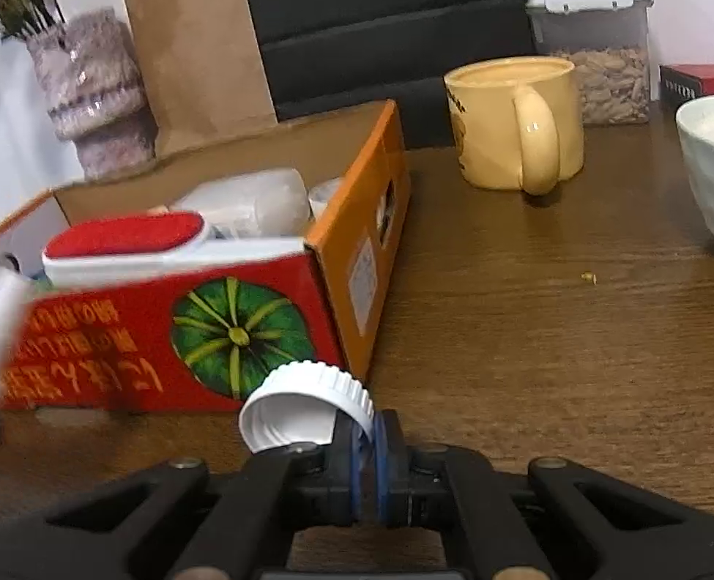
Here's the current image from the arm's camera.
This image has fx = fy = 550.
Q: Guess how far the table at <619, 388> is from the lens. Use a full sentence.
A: The camera depth at the table at <619, 388> is 183 mm.
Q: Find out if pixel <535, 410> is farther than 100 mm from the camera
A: Yep
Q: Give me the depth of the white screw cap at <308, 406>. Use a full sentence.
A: The white screw cap at <308, 406> lies at roughly 146 mm from the camera.
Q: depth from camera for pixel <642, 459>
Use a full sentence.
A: Pixel <642, 459> sits 153 mm from the camera.
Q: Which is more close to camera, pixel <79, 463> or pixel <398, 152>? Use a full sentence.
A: Out of pixel <79, 463> and pixel <398, 152>, closest to the camera is pixel <79, 463>.
